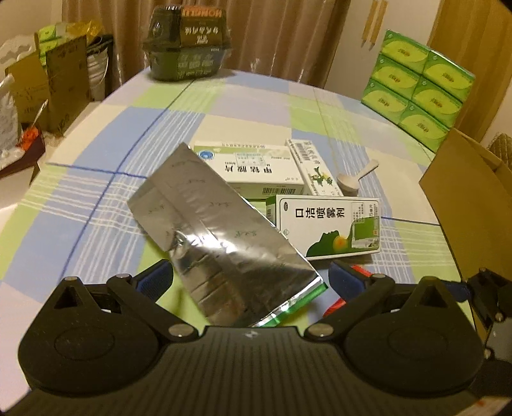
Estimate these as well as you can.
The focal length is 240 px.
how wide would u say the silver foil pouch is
3.0 inches
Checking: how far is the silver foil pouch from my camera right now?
5.9 inches
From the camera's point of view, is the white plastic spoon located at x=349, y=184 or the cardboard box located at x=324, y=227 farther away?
The white plastic spoon
